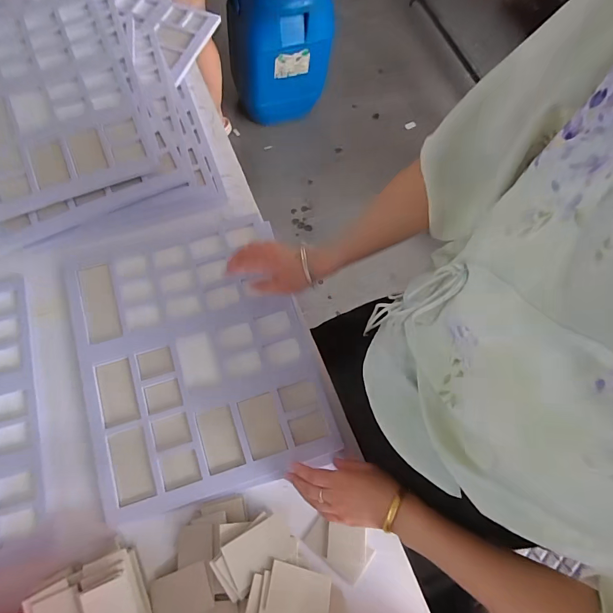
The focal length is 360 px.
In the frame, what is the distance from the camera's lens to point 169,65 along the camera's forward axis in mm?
773

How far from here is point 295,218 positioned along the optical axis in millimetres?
1548

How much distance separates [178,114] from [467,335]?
2.282 ft

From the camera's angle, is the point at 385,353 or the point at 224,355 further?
the point at 224,355

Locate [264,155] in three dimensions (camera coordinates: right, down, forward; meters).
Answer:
(-0.203, -0.664, 1.650)

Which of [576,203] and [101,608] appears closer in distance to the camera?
[576,203]

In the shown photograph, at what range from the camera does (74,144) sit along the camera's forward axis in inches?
23.07

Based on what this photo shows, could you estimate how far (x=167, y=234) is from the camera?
0.65 metres

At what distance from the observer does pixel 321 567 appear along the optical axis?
461mm

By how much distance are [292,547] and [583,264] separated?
1.519 feet

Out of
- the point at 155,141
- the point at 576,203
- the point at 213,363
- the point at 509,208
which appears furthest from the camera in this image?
the point at 155,141

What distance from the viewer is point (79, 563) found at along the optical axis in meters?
0.43

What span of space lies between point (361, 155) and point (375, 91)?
1.298ft

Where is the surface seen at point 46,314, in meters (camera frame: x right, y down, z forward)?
(-0.440, 0.015, 0.562)

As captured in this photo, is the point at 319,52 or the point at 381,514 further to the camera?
the point at 319,52

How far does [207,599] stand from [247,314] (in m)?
0.40

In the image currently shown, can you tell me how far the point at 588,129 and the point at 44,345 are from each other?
2.236 feet

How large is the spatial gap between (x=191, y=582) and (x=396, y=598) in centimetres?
27.6

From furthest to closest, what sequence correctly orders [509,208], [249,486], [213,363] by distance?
[213,363] → [249,486] → [509,208]

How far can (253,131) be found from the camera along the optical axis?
1.68 m

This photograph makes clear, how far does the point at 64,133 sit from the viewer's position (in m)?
0.59

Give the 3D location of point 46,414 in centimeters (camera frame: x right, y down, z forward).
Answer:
(-40.1, 16.6, 49.8)

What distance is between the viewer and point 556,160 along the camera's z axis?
0.767 feet
